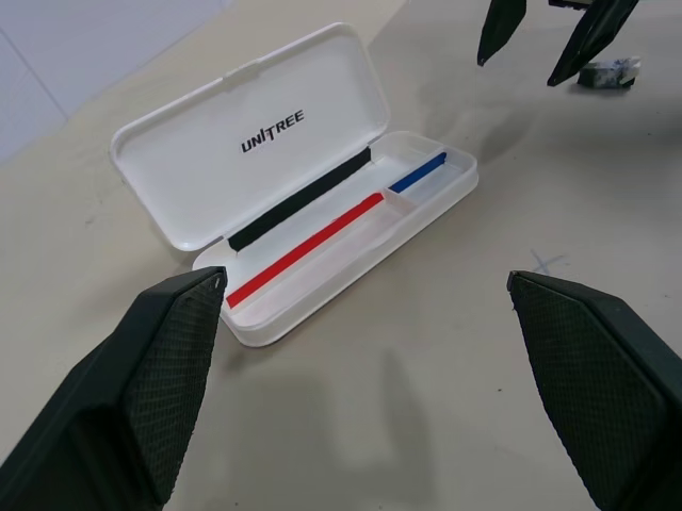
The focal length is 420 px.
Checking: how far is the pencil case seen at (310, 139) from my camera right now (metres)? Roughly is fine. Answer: about 0.30 m
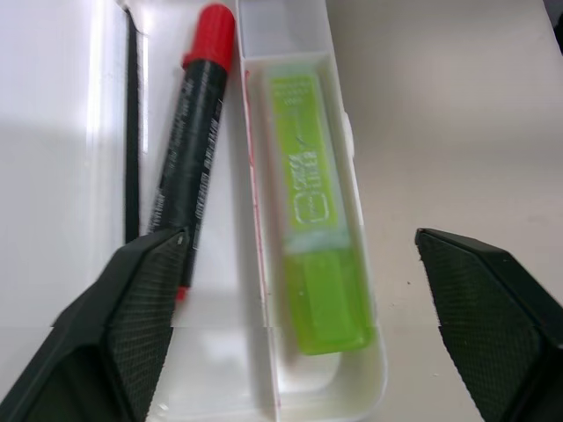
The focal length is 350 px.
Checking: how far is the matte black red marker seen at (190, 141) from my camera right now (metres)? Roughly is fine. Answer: about 0.13 m
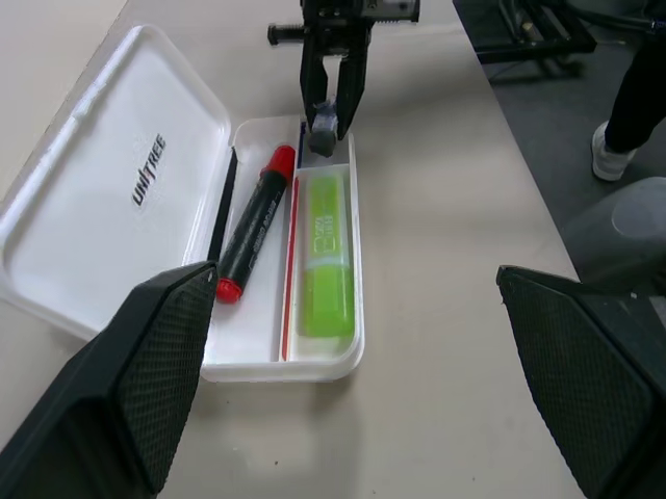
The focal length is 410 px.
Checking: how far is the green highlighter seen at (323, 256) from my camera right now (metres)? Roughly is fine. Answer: about 0.21 m
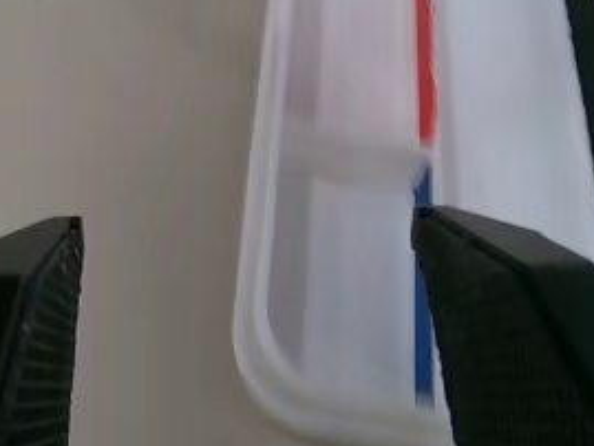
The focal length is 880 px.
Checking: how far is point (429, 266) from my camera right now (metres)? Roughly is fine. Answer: about 0.10 m
